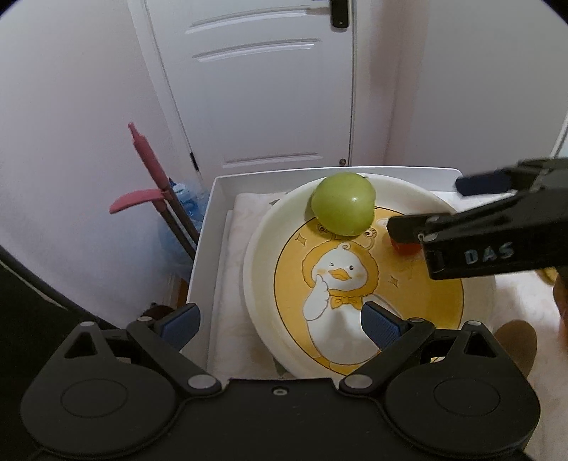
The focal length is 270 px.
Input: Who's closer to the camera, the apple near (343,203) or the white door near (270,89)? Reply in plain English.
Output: In this photo, of the apple near (343,203) and the white door near (270,89), the one closer to the camera is the apple.
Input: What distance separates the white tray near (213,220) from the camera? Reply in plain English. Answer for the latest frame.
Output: The range from the camera to the white tray near (213,220) is 23.2 cm.
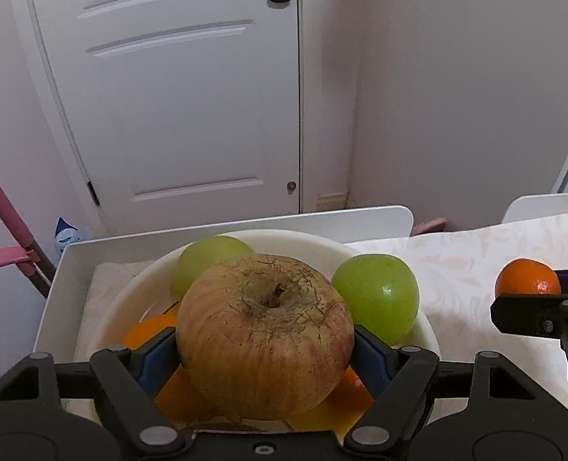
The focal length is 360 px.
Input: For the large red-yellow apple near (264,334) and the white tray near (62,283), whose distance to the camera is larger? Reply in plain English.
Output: From the camera's viewpoint, the farther of the large red-yellow apple near (264,334) and the white tray near (62,283) is the white tray.
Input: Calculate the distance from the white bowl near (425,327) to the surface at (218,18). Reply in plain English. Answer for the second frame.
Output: The estimated distance from the surface at (218,18) to the white bowl near (425,327) is 99.8 cm.
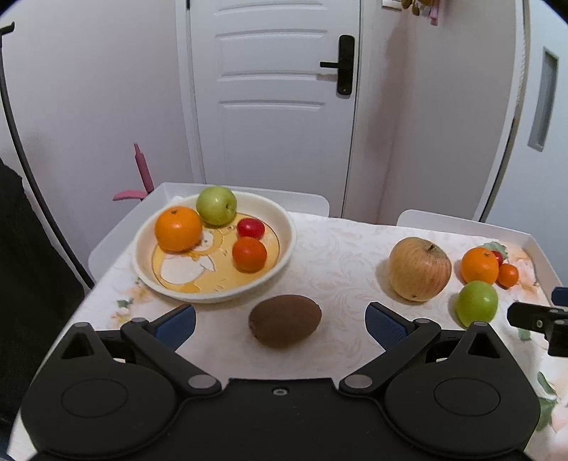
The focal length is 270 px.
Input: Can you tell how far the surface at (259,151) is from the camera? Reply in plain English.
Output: Relative to the camera, the surface at (259,151) sits at a depth of 126.1 cm.
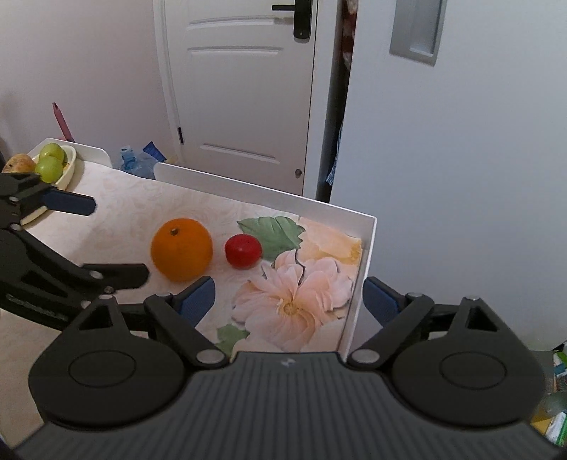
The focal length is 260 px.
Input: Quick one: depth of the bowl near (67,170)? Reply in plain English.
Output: From where the picture was taken, the bowl near (67,170) is about 30.0 cm away.
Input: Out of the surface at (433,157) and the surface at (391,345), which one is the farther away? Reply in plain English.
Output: Of the surface at (433,157) and the surface at (391,345), the one sitting further away is the surface at (433,157).
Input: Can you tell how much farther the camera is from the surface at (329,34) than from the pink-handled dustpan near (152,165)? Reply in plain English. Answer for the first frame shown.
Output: Compared with the pink-handled dustpan near (152,165), the surface at (329,34) is farther from the lens by 41.9 cm.
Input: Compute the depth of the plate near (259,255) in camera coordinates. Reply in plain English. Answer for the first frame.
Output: The distance from the camera to the plate near (259,255) comes out to 20.4 cm.
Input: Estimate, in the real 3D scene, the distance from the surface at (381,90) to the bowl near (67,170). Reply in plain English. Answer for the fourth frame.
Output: Going straight from the surface at (381,90) to the bowl near (67,170) covers 44.1 cm.
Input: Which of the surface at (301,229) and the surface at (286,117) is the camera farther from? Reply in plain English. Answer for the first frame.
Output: Of the surface at (301,229) and the surface at (286,117), the camera is farther from the surface at (286,117).
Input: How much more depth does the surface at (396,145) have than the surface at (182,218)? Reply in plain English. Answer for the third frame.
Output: The extra depth of the surface at (396,145) over the surface at (182,218) is 72.7 cm.
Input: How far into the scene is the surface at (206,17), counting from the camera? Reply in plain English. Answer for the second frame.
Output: The distance from the camera to the surface at (206,17) comes out to 88.2 cm.
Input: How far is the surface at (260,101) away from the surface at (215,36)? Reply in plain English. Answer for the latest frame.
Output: Taking depth into account, the surface at (260,101) and the surface at (215,36) are 39.3 cm apart.
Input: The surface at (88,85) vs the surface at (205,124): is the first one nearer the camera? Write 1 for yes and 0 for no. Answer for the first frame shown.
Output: 1
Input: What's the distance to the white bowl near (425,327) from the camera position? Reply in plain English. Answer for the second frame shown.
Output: The scene depth at the white bowl near (425,327) is 19.7 cm.
